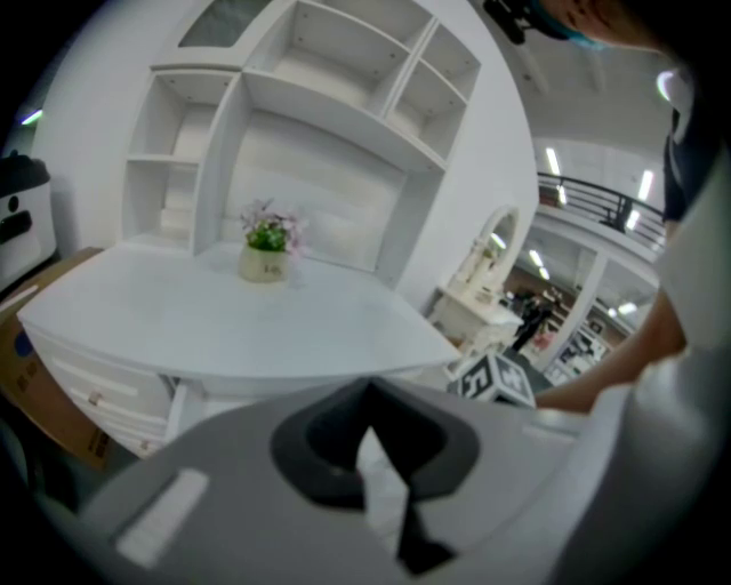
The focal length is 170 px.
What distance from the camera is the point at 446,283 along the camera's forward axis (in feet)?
3.93

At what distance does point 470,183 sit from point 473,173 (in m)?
0.07

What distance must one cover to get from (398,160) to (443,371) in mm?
765

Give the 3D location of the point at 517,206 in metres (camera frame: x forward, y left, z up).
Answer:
(1.158, -1.364, 0.785)

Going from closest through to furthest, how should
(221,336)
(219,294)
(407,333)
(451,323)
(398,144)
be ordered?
(221,336) < (219,294) < (407,333) < (398,144) < (451,323)

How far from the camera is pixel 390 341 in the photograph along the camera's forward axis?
1.191 ft

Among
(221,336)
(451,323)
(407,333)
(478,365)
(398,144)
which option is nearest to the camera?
(478,365)

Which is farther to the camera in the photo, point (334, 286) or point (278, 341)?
point (334, 286)

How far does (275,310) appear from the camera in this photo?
31.3 centimetres

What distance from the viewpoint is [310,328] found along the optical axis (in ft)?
1.00

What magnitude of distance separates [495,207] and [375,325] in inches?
52.67

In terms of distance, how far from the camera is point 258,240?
33.1 cm

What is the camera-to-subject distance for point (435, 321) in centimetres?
116.5

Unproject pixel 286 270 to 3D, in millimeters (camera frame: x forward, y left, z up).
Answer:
(425, 211, 60)

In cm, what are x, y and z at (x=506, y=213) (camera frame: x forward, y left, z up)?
(104.9, -108.5, 62.2)

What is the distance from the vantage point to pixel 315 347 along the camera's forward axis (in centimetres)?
26.9

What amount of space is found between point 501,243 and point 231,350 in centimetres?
194.2

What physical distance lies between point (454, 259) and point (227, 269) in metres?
1.22

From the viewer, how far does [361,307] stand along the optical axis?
1.499ft

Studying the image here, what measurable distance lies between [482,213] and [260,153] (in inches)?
51.21

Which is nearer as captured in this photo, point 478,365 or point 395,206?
point 478,365

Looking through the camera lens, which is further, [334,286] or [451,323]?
[451,323]

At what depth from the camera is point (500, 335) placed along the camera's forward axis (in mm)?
1115
